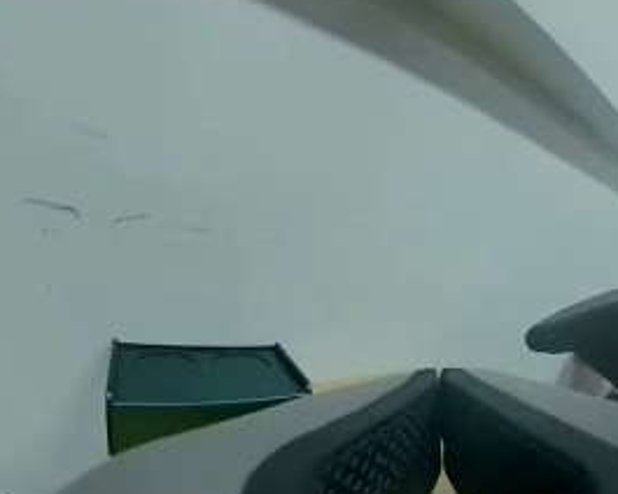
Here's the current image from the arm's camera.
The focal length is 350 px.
[request] Could you tell me how far apart the spot at pixel <292, 304> and the spot at pixel <332, 38> really are? (in centimeters)
[reply] Looks like 43.6 centimeters.
[request] Could you tell me how far apart the spot at pixel <397, 336> and the spot at pixel <239, 161> really are? (in centimeters)
[reply] Looks like 44.4 centimeters.
[request] Could you tell me how far apart the spot at pixel <297, 126> and the spot at pixel <495, 362> really are? (in centimeters)
[reply] Looks like 78.9 centimeters.
[request] In this picture, how far from the camera is the spot at pixel <397, 336>? (in centimeters)
[reply] 69.0 centimeters, roughly.
